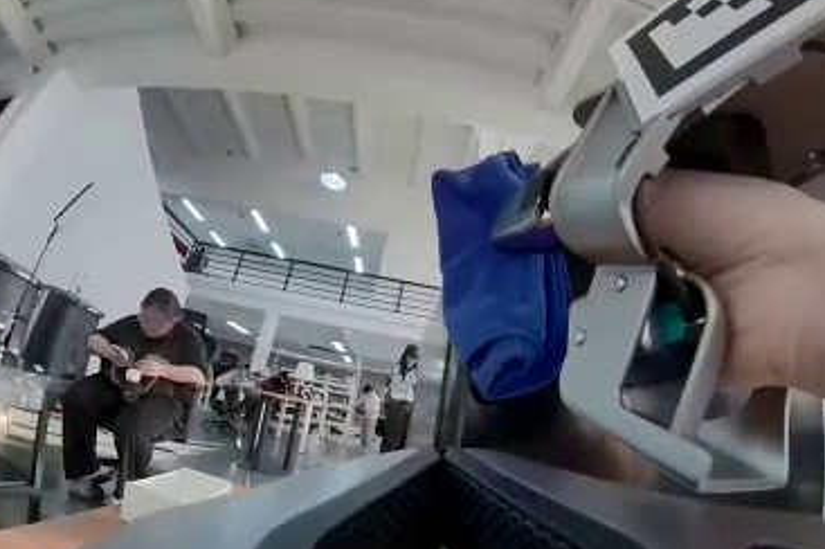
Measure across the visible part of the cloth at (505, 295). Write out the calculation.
Physical size ≈ 13.7 cm
Opposite edges: (493, 156), (514, 394)
Apparent size = sqrt((514 - 493)^2 + (394 - 156)^2) = 239 px
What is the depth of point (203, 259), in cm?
558.8
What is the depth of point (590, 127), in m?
0.121
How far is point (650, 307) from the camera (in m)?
0.108
